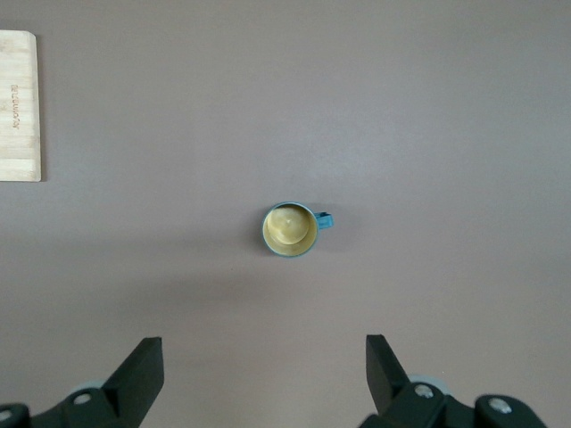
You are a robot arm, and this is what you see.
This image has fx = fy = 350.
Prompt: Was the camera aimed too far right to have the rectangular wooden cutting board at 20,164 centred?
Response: Yes

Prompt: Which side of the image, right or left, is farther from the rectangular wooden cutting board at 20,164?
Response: Right

